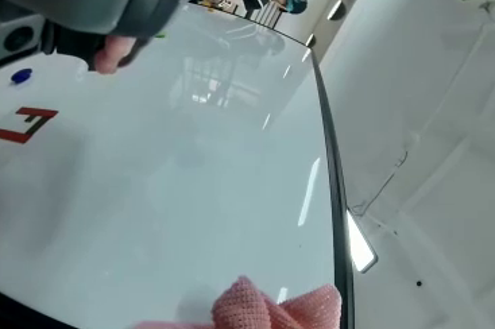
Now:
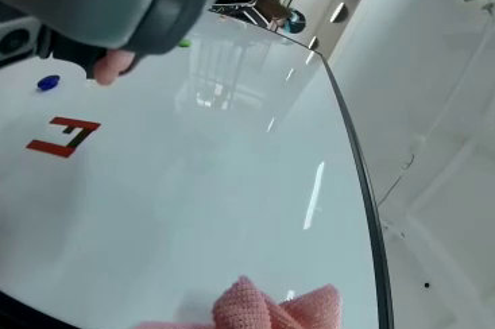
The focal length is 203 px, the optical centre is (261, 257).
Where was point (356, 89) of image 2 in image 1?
[351, 86]
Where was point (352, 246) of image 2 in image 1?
[308, 228]
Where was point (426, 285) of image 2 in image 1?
[418, 283]
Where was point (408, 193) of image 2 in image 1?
[401, 191]
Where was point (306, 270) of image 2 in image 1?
[245, 250]
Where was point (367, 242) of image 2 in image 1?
[328, 224]
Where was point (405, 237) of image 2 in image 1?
[397, 235]
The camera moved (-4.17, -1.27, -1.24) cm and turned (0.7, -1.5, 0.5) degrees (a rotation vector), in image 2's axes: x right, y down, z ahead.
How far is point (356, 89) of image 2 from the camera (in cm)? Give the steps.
In image 1: (351, 86)
Lens distortion: too large to triangulate
Depth by eye ≈ 235.7 cm
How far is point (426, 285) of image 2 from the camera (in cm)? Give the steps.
In image 1: (418, 283)
Lens distortion: too large to triangulate
Depth by eye ≈ 182.8 cm
